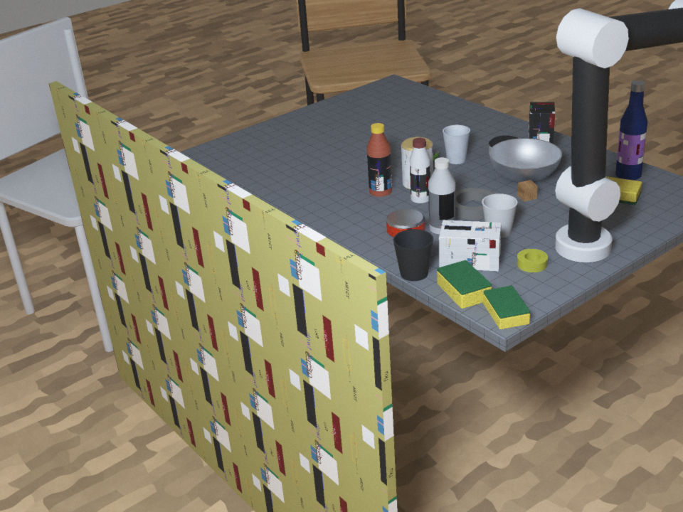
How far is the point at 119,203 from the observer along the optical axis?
2120 mm

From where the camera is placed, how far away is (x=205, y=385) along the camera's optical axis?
6.967 feet

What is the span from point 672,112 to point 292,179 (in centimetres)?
233.0

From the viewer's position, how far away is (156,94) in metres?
4.568

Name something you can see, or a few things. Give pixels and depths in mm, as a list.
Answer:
- cup (500, 211): 1941 mm
- bowl (525, 158): 2268 mm

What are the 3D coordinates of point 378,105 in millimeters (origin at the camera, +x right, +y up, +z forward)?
(106, 434, 2665)

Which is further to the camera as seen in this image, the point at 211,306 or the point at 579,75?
the point at 211,306

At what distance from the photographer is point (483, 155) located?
2.340m

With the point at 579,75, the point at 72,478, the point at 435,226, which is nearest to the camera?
the point at 579,75

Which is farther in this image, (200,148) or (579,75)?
(200,148)

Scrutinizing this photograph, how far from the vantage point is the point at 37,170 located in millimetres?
2801

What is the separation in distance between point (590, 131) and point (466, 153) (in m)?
0.579

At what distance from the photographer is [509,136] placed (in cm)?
234.5

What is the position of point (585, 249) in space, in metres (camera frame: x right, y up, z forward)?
(0.492, 0.012, 1.864)

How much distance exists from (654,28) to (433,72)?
9.497 ft

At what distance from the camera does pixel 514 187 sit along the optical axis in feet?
7.160

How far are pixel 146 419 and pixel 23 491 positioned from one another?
0.361 meters

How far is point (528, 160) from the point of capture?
89.21 inches
